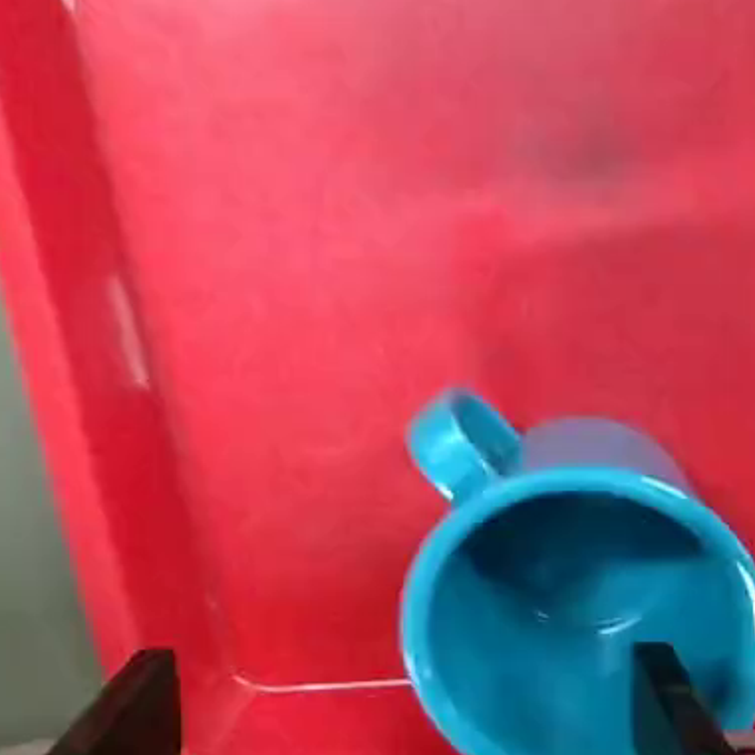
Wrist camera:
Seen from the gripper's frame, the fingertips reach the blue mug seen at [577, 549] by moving 43 mm right, 0 mm up and 63 mm forward.
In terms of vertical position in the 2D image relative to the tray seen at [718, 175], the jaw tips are further down.
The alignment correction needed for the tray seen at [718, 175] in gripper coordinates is 77 mm right and 103 mm up.
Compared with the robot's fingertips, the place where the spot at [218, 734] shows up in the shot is lower.
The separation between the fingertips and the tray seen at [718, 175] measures 141 mm.
